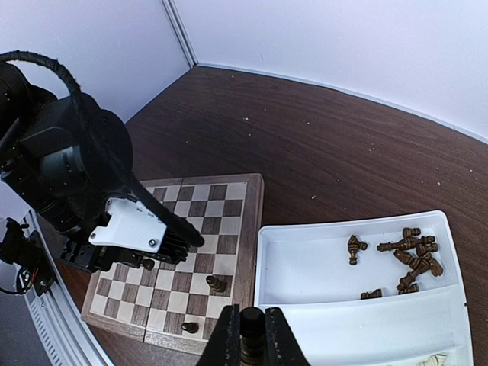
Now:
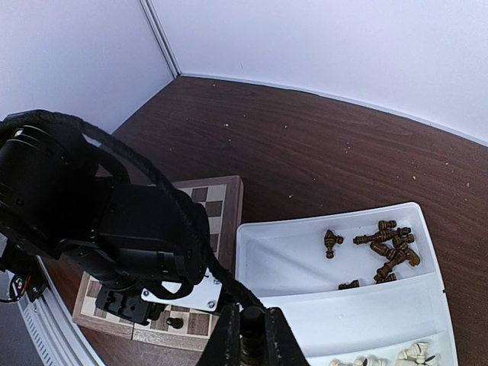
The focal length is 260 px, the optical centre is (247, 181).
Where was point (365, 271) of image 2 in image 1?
[388, 279]
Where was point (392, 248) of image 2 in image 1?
[416, 257]
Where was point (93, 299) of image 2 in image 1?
[103, 297]
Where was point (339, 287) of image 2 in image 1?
[361, 296]
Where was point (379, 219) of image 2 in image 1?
[404, 226]
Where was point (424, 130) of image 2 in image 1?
[449, 134]
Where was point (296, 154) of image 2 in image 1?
[320, 153]
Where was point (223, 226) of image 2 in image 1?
[243, 227]
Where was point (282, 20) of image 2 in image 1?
[307, 13]
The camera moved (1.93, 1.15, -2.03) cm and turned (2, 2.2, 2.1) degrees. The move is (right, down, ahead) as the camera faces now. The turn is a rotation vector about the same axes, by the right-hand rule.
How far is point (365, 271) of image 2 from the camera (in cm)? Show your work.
In image 1: (388, 279)
Lens distortion: too large to triangulate
Depth by eye ≈ 31.7 cm
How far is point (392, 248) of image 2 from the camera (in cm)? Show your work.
In image 1: (416, 257)
Lens distortion: too large to triangulate
Depth by eye ≈ 32.2 cm
